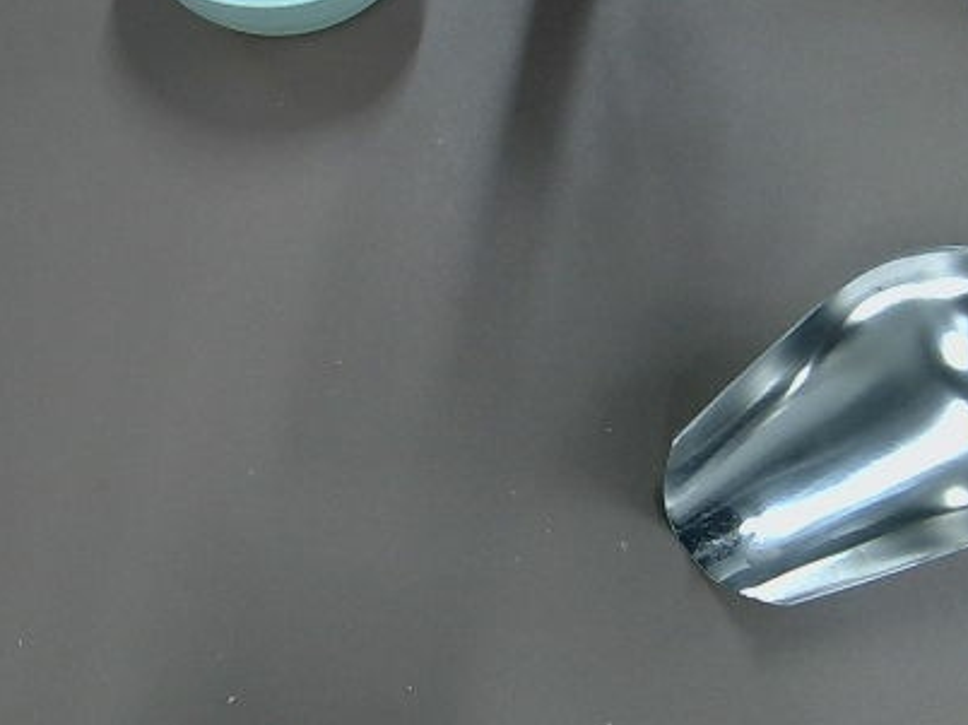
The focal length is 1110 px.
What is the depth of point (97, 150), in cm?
47.0
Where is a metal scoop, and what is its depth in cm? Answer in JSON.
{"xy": [928, 413], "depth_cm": 38.3}
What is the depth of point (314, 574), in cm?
41.3
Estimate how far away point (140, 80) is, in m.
0.478
